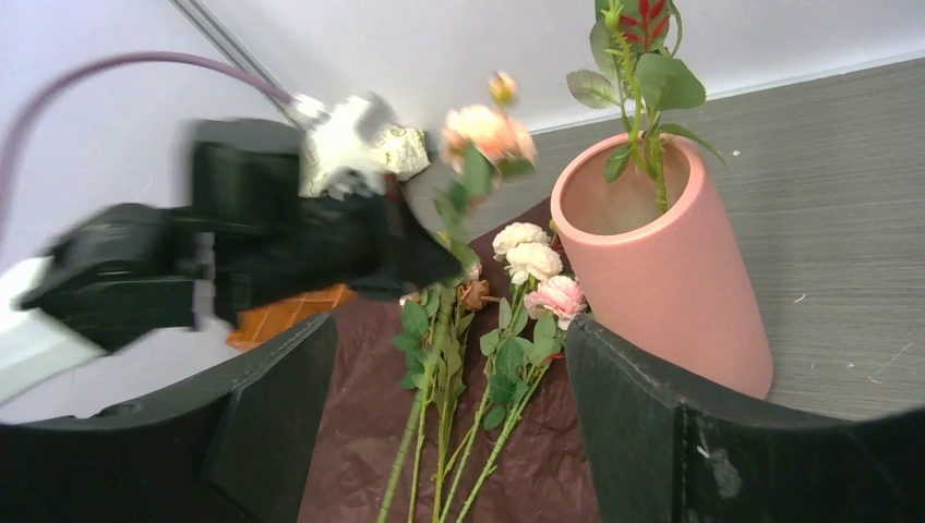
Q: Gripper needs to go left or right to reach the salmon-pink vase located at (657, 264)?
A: right
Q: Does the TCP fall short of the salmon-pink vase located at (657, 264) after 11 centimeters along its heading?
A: Nope.
